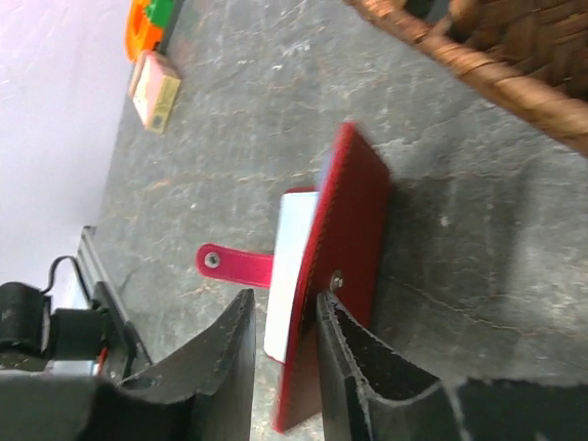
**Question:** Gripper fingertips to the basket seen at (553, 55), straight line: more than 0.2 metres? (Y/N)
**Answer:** N

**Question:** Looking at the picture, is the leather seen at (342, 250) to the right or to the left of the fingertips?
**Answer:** right

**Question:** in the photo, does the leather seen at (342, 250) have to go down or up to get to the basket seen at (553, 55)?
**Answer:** up

